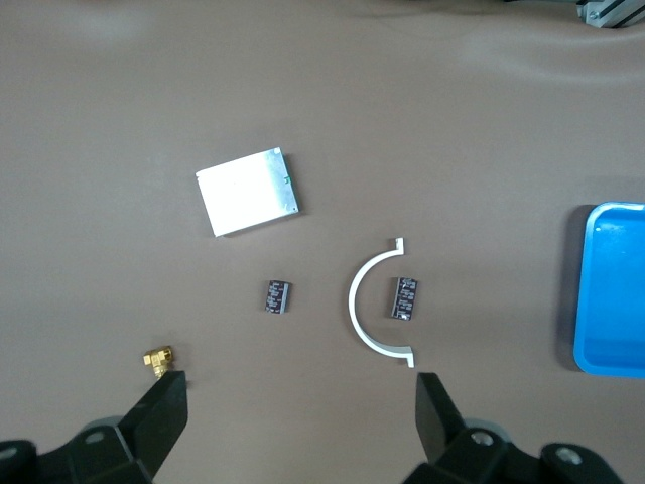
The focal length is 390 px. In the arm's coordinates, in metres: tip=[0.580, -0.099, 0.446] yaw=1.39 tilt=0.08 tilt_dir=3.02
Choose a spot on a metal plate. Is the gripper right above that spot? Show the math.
Metal plate: at (247, 192)
Spot straight below the gripper: (321, 282)
Error right in the picture: about -0.106 m
Error up in the picture: about 0.139 m
Picture right, in the arm's axes = (cos(yaw), sin(yaw)) = (cos(1.39), sin(1.39)) = (0.180, 0.984)
Picture up, in the arm's axes = (-sin(yaw), cos(yaw)) = (-0.984, 0.180)
Move = error right * picture right + error up * picture up = -0.106 * (0.180, 0.984) + 0.139 * (-0.984, 0.180) = (-0.156, -0.079) m
Goal = tip + move = (0.580, -0.099) + (-0.156, -0.079) = (0.424, -0.178) m
Distance to move = sqrt((-0.156)^2 + (-0.079)^2) = 0.175 m
Lined up (within 0.02 m)? 0.175 >= 0.02, so no
